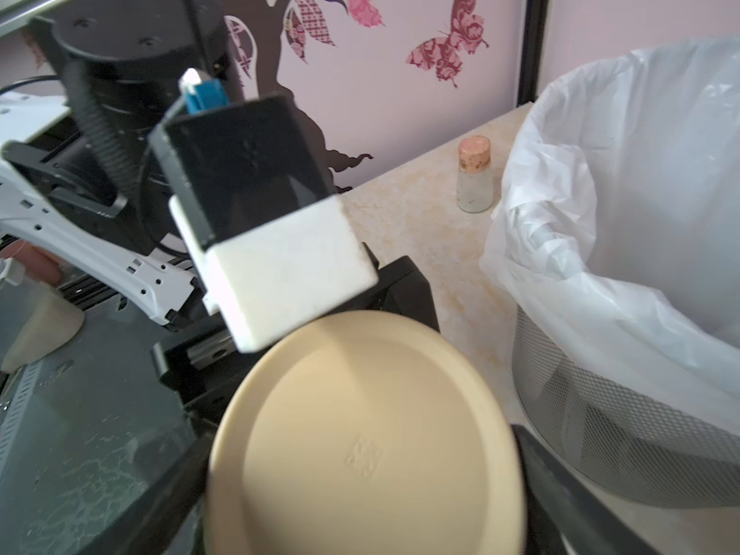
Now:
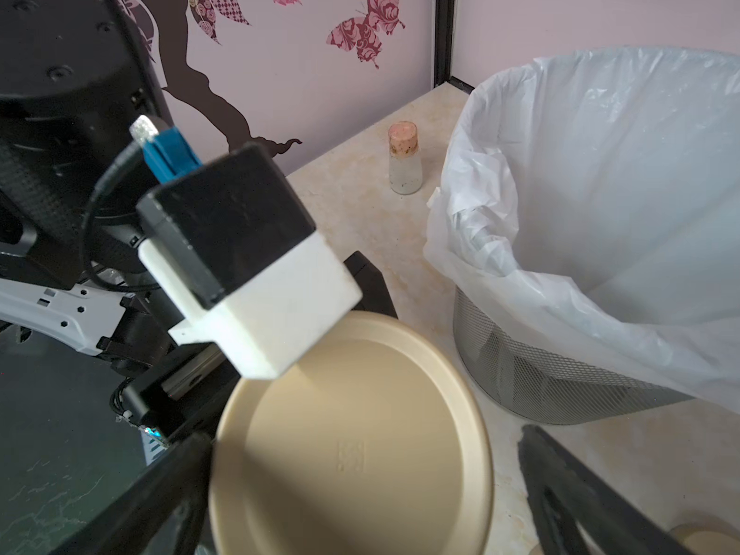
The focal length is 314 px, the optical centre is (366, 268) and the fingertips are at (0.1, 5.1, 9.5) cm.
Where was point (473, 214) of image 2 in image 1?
[534, 209]
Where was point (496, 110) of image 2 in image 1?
[579, 107]
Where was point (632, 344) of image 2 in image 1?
out of view
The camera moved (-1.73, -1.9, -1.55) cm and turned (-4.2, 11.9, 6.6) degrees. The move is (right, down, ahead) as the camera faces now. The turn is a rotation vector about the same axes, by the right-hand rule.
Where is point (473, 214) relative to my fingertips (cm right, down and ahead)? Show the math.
Same point in image 1: (534, 209)
Lens distortion: small
Without the rotation = (534, 209) rotated by (4.2, -11.9, -6.6) degrees = (451, 176)
Shift in y = 176 − 214 = -38 px
Pixels from centre = 176 − 268 = -92 px
Depth = (focal length × move down − pixels from centre × move ahead) / shift = (314 × (-1.9) − (-92) × (-1.55)) / (-38) = (-596.6 − 142.6) / (-38) = -739.2 / (-38) = 19.5 cm
Right of the camera ≈ 6.7 cm
Down from the camera ≈ -3.1 cm
From the fingertips = (right, down, depth) − fingertips = (6.7, -3.1, 19.5) − (0.1, 5.1, 9.5) = (6.6, -8.2, 10.0) cm
If I closed now, would that point be between the fingertips? no
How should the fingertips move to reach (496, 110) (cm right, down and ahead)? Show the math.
Same point in image 1: (579, 107)
Lens distortion: small
Without the rotation = (579, 107) rotated by (4.2, -11.9, -6.6) degrees = (482, 77)
Shift in y = 77 − 110 = -33 px
Pixels from centre = 77 − 268 = -191 px
Depth = (focal length × move down − pixels from centre × move ahead) / shift = (314 × (-1.9) − (-191) × (-1.55)) / (-33) = (-596.6 − 296.05) / (-33) = -892.65 / (-33) = 27.1 cm
Right of the camera ≈ 11.3 cm
Down from the camera ≈ -12.8 cm
From the fingertips = (right, down, depth) − fingertips = (11.3, -12.8, 27.1) − (0.1, 5.1, 9.5) = (11.2, -17.9, 17.6) cm
If I closed now, would that point be between the fingertips? no
